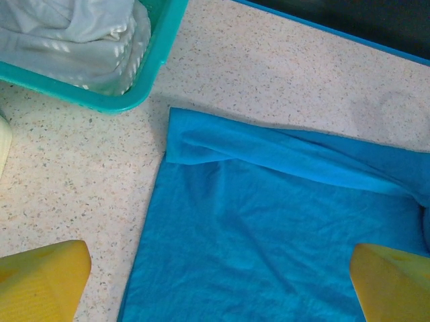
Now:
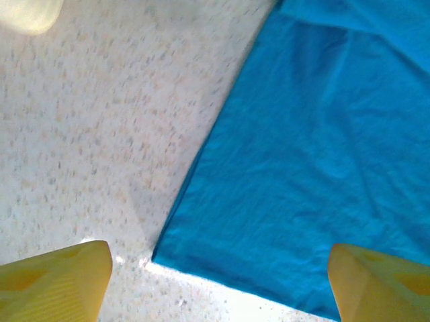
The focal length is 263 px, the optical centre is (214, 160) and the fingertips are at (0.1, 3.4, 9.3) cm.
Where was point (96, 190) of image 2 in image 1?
out of view
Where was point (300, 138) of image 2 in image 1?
[208, 246]
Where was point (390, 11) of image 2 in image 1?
[240, 145]
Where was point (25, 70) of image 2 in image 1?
out of view
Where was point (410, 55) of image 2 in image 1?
[266, 166]
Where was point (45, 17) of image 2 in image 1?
out of view
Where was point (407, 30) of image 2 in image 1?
[257, 152]
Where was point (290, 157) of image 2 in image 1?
[205, 264]
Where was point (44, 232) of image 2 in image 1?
out of view
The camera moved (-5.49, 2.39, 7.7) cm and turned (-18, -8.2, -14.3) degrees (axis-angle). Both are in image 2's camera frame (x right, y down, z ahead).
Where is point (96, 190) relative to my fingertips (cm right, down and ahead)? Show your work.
In image 1: out of view, so can't triangulate
Depth ≈ 22.7 cm
Right of the camera = (x − centre x) × depth ÷ focal length = (96 − 214) × 22.7 ÷ 263 = -10.2 cm
Down from the camera = (y − centre y) × depth ÷ focal length = (190 − 160) × 22.7 ÷ 263 = 2.6 cm
From the fingertips = (right, down, depth) − fingertips = (-10.2, 2.6, 22.7) − (0.1, 3.4, 9.3) = (-10.3, -0.8, 13.4) cm
Is that point where the fingertips would close? no
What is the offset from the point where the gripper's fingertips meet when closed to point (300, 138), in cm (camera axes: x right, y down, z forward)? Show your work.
In image 1: (208, 246)
Lens distortion: small
With the camera's turn undone = (208, 246) rotated by (18, 8.2, 14.3) degrees = (235, 162)
Disparity in x = 235 − 300 = -65 px
Pixels from centre = 235 − 214 = 21 px
Depth = (focal length × move right − pixels from centre × move ahead) ÷ disparity = (263 × (-5.49) − 21 × 7.7) ÷ (-65) = (-1443.87 − 161.7) ÷ (-65) = -1605.57 ÷ (-65) = 24.7 cm
Right of the camera = (x − centre x) × depth ÷ focal length = (300 − 214) × 24.7 ÷ 263 = 8.1 cm
Down from the camera = (y − centre y) × depth ÷ focal length = (138 − 160) × 24.7 ÷ 263 = -2.1 cm
From the fingertips = (right, down, depth) − fingertips = (8.1, -2.1, 24.7) − (0.1, 3.4, 9.3) = (8.0, -5.5, 15.4) cm
Is that point where the fingertips would close? no
